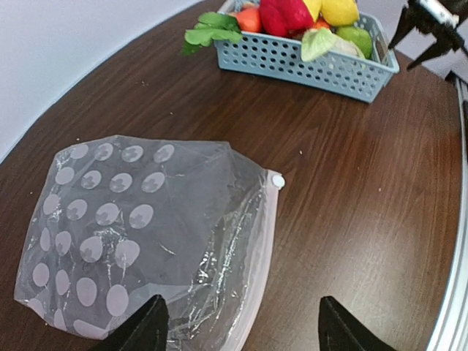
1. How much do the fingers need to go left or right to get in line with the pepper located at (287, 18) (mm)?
Right 59 millimeters.
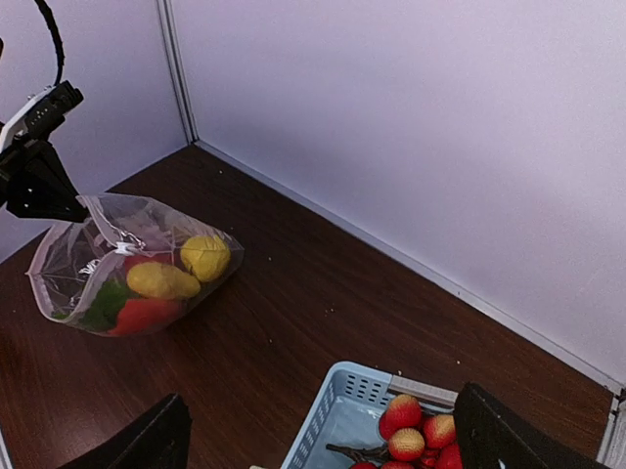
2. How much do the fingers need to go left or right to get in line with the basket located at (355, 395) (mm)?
Right 43 millimeters.
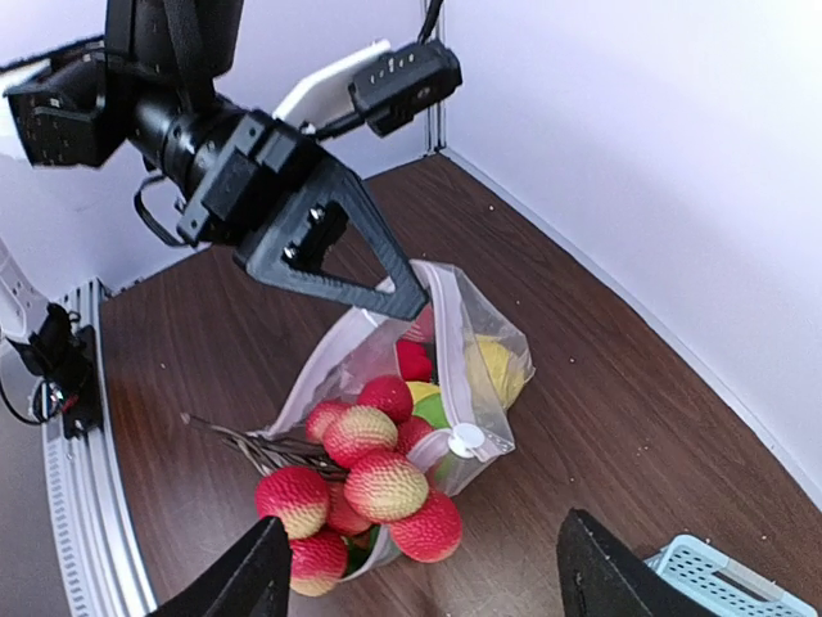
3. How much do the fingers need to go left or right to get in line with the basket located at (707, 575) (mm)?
Right 273 millimeters.
